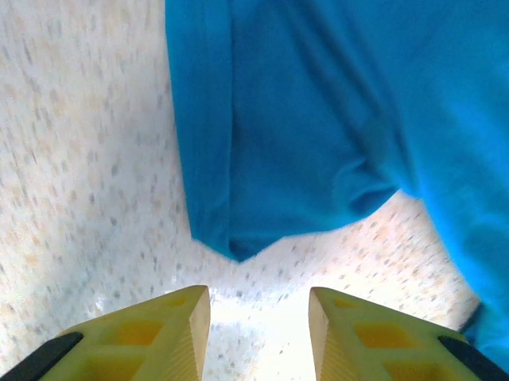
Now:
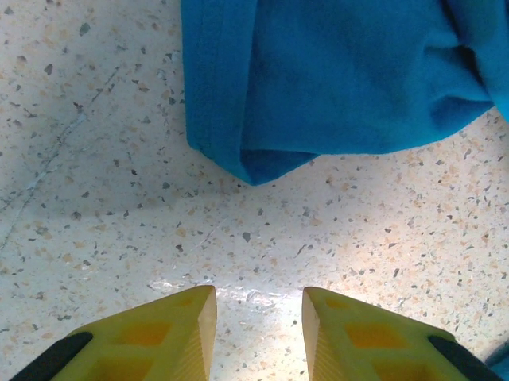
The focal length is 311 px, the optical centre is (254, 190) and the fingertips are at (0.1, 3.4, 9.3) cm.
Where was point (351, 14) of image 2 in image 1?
[292, 156]
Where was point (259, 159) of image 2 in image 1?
[242, 244]
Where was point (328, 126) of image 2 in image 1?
[287, 219]
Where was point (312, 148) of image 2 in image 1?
[278, 231]
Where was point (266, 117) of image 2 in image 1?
[244, 216]
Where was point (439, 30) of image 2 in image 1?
[351, 161]
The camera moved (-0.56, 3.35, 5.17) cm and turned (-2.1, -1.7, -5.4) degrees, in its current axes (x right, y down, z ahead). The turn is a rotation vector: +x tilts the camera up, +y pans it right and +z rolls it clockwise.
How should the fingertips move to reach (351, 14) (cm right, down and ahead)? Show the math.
Same point in image 1: (292, 156)
Lens distortion: small
Without the rotation = (292, 156) rotated by (2.1, 1.7, 5.4) degrees = (305, 148)
Disparity in y = 148 - 14 = 134 px
Pixels from centre = 148 - 190 = -42 px
Depth = (focal length * move down - pixels from centre * move ahead) / disparity = (311 * 3.35 - (-42) * 5.17) / 134 = (1041.85 - (-217.14)) / 134 = 1258.99 / 134 = 9.4 cm
Right of the camera = (x - centre x) * depth / focal length = (351 - 254) * 9.4 / 311 = 2.9 cm
Down from the camera = (y - centre y) * depth / focal length = (14 - 190) * 9.4 / 311 = -5.3 cm
Offset = (right, down, depth) - fingertips = (2.9, -5.3, 9.4) - (0.1, 3.4, 9.3) = (2.8, -8.7, 0.1) cm
Between the fingers? no
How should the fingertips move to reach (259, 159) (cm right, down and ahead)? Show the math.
Same point in image 1: (242, 244)
Lens distortion: small
Without the rotation = (242, 244) rotated by (2.1, 1.7, 5.4) degrees = (247, 231)
Disparity in y = 231 - 159 = 72 px
Pixels from centre = 231 - 190 = 41 px
Depth = (focal length * move down - pixels from centre * move ahead) / disparity = (311 * 3.35 - 41 * 5.17) / 72 = (1041.85 - 211.97) / 72 = 829.88 / 72 = 11.5 cm
Right of the camera = (x - centre x) * depth / focal length = (259 - 254) * 11.5 / 311 = 0.2 cm
Down from the camera = (y - centre y) * depth / focal length = (159 - 190) * 11.5 / 311 = -1.1 cm
Offset = (right, down, depth) - fingertips = (0.2, -1.1, 11.5) - (0.1, 3.4, 9.3) = (0.1, -4.5, 2.2) cm
Between the fingers? no
